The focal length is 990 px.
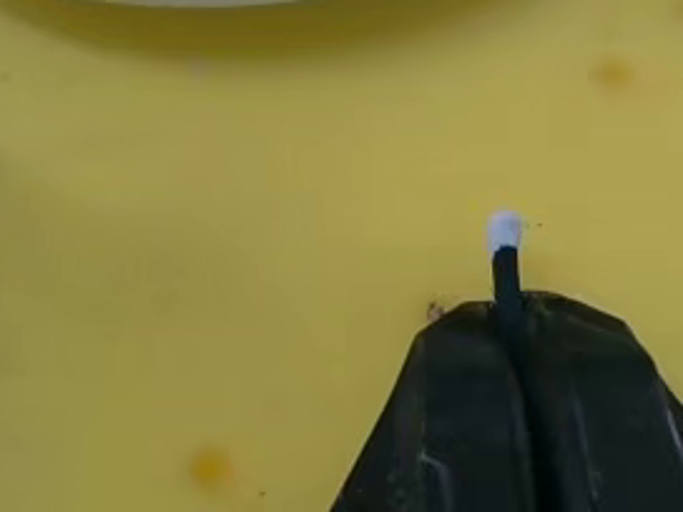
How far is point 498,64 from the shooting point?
0.437 feet

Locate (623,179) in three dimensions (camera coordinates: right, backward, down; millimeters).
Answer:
(35, -120, -9)

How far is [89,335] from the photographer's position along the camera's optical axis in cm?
11.2

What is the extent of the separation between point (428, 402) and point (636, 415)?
0.016m

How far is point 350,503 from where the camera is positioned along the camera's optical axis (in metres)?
0.071

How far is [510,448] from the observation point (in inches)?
2.83

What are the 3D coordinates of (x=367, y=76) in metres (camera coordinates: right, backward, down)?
(0.003, -0.133, -0.024)

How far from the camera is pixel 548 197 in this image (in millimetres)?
119

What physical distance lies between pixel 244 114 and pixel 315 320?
0.110 ft

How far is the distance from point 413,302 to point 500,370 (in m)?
0.030

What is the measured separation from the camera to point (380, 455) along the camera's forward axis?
0.244 ft

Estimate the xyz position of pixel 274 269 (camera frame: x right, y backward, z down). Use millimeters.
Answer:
(-8, -115, 2)

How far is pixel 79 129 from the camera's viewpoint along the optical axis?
13.0 cm

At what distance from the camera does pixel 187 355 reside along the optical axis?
10.9cm

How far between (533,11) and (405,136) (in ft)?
0.100

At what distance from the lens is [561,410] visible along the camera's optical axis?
75 millimetres

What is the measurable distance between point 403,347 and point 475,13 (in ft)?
0.184
